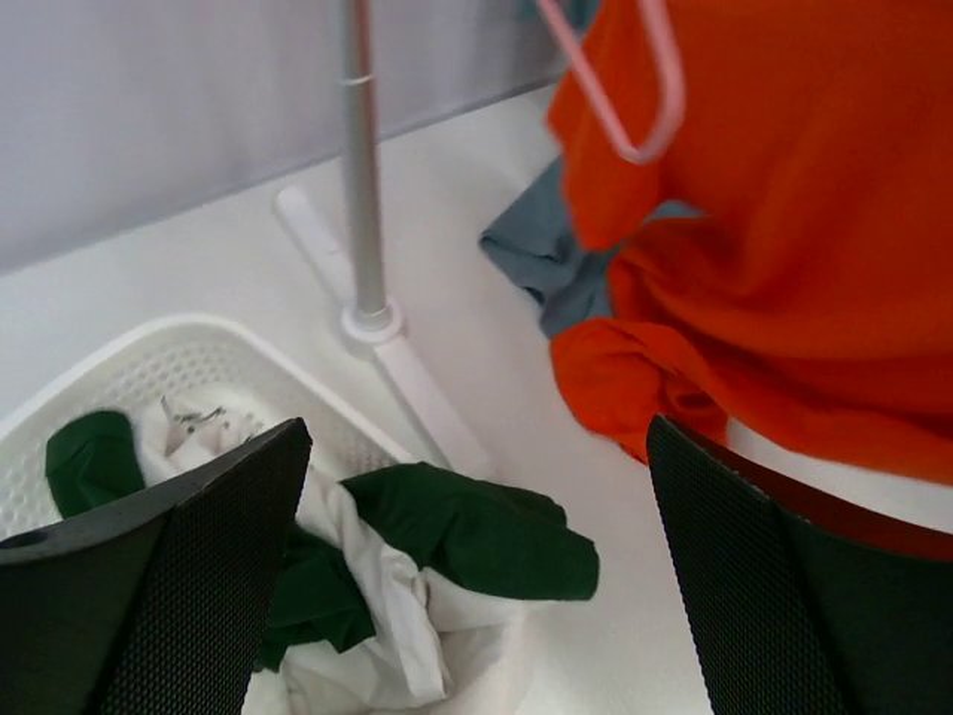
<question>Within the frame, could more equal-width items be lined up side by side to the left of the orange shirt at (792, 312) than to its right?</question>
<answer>Yes</answer>
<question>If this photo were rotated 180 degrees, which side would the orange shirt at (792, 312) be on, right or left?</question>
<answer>Left</answer>
